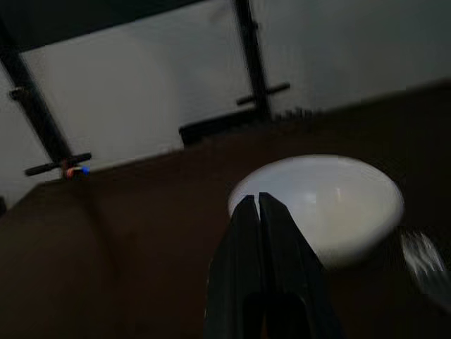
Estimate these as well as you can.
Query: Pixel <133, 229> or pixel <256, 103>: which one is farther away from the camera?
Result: Pixel <256, 103>.
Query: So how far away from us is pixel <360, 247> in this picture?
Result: About 23.5 centimeters.
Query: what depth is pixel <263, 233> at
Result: About 8.3 centimeters.
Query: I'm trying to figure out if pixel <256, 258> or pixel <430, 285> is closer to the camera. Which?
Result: Pixel <256, 258>.
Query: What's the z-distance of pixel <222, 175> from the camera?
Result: About 45.9 centimeters.
